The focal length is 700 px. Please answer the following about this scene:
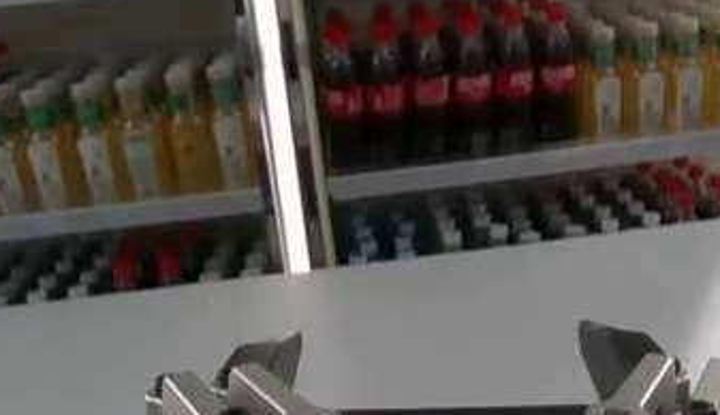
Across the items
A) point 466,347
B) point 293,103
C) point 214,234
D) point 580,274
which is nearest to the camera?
point 466,347

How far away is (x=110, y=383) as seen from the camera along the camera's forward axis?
1.668 feet

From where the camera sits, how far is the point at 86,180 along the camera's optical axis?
118.9 centimetres

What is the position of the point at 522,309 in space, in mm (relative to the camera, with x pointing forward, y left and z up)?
(535, -126, -78)

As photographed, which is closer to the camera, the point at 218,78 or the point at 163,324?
the point at 163,324

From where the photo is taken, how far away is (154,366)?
52.3 cm

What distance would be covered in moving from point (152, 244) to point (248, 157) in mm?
284

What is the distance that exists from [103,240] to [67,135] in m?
0.31

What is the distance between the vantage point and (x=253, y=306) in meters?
0.59

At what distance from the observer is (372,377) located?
47.4 centimetres

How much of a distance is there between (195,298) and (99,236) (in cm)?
88.4

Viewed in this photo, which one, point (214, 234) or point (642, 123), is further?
point (214, 234)

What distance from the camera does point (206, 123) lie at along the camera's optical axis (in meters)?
1.16

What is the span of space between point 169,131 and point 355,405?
0.82m

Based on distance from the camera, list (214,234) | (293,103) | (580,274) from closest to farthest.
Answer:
(580,274) < (293,103) < (214,234)

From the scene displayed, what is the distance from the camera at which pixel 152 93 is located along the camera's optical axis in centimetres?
117.2

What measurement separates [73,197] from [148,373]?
2.459ft

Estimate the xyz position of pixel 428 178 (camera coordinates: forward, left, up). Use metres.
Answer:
(1.150, -0.115, 0.048)

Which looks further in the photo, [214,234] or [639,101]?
[214,234]

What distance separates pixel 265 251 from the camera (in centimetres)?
131.7

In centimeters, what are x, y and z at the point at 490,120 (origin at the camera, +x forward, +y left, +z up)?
(116.0, -22.0, 14.6)

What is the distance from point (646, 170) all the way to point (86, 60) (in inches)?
43.89

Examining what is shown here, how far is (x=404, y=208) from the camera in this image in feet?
4.65
